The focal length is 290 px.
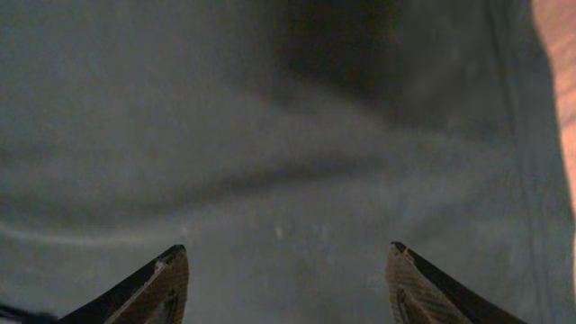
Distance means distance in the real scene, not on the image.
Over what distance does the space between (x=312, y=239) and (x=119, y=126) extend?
146 mm

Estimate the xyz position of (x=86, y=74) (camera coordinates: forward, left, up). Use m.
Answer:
(0.189, 0.129, 0.056)

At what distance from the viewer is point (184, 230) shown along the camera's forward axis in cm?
19.9

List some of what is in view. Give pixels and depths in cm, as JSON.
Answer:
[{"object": "dark fabric", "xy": [271, 134], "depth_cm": 17.1}]

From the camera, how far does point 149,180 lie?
0.644 ft

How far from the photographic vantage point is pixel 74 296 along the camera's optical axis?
0.24 metres

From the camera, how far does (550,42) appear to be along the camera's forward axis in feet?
0.44

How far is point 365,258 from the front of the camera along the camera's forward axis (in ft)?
0.58

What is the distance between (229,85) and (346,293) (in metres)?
0.15

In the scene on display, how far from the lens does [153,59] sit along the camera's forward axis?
177 mm

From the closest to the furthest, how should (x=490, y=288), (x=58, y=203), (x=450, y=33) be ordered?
1. (x=450, y=33)
2. (x=490, y=288)
3. (x=58, y=203)

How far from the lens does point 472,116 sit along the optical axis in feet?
0.48

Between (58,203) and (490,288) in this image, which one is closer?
(490,288)

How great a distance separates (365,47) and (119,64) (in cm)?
14.9

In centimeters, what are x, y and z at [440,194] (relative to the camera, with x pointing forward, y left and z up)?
(15.8, -8.4, -1.9)

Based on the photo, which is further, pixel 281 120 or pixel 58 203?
pixel 58 203

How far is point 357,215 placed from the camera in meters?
0.17

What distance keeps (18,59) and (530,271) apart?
13.49 inches
